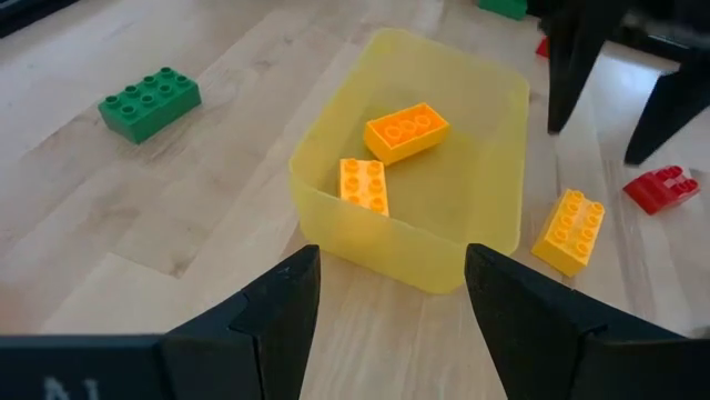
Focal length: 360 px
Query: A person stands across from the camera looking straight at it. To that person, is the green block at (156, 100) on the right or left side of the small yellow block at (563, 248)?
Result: right
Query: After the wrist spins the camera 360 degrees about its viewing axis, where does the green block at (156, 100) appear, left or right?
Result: left
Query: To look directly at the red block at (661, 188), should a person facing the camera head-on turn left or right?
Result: left
